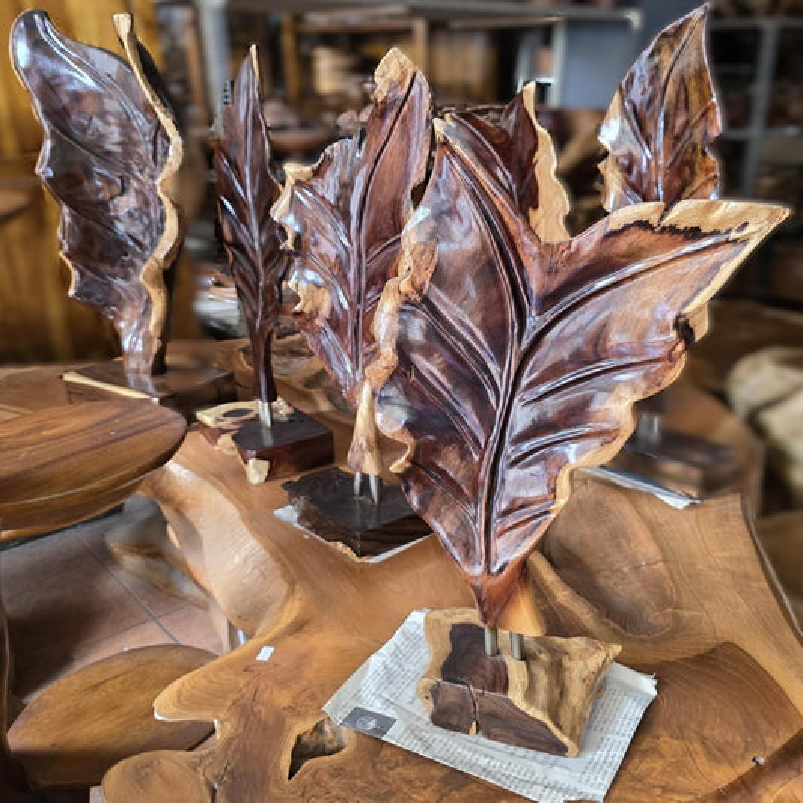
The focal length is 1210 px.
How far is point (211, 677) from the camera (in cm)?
106.1
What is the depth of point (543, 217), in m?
1.22
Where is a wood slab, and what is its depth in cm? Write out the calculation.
Pixel: (104, 717)
Edges: (20, 761), (213, 657)
Size in pixels = sqrt((213 - 20)**2 + (761 - 657)**2) = 219 px
Real size ~ 22.8 cm
Depth = focal length * real size / size in pixels = 1210 * 22.8 / 219 = 126.0 cm
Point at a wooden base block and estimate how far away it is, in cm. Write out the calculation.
Pixel: (512, 684)
Edges: (430, 666), (594, 701)
Size in pixels = sqrt((594 - 430)**2 + (701 - 666)**2) = 168 px
Real size ~ 13.7 cm
Depth = focal length * real size / size in pixels = 1210 * 13.7 / 168 = 98.7 cm
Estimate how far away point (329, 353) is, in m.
1.29
